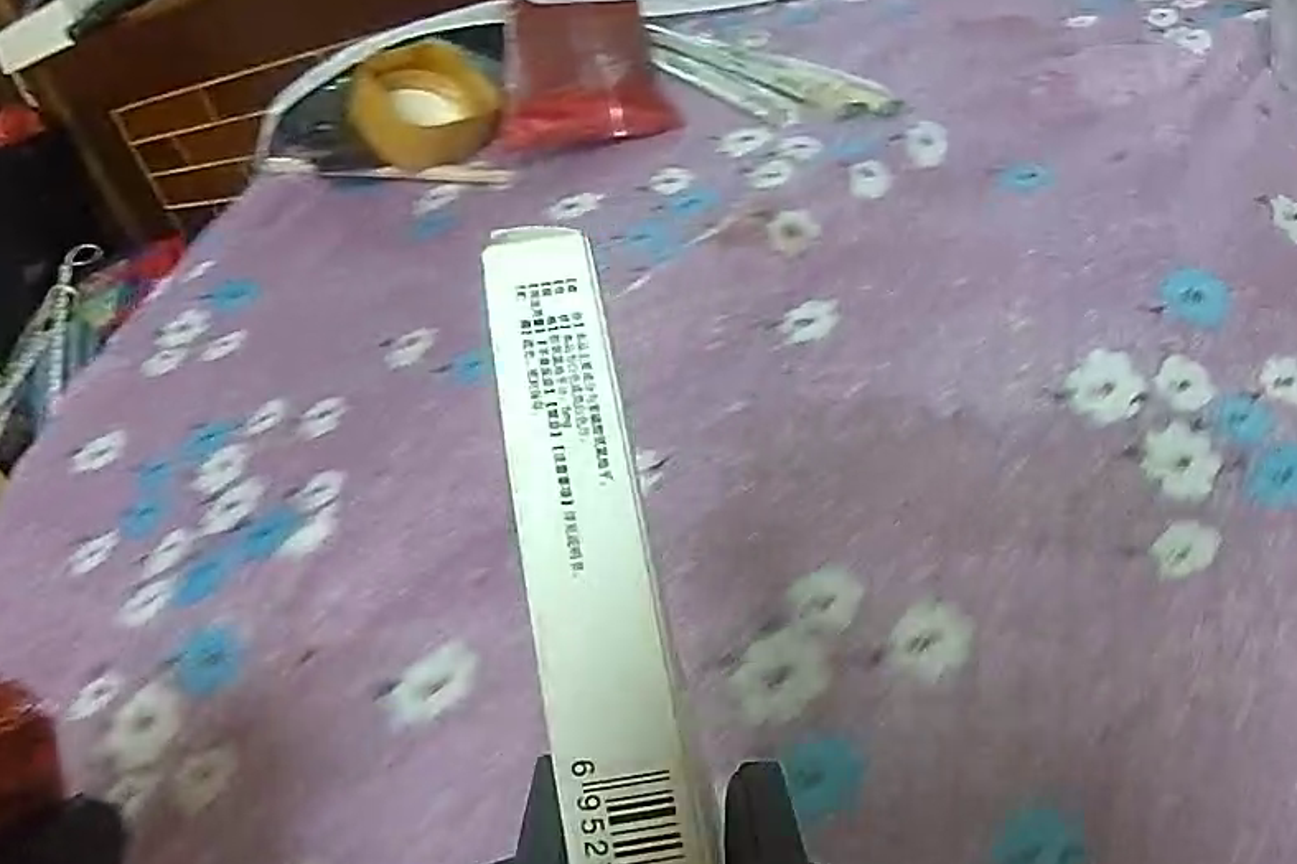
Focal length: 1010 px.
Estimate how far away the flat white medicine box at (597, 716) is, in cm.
10.2
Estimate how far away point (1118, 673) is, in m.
0.211
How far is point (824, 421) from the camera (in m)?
0.292
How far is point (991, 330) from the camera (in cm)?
30.1
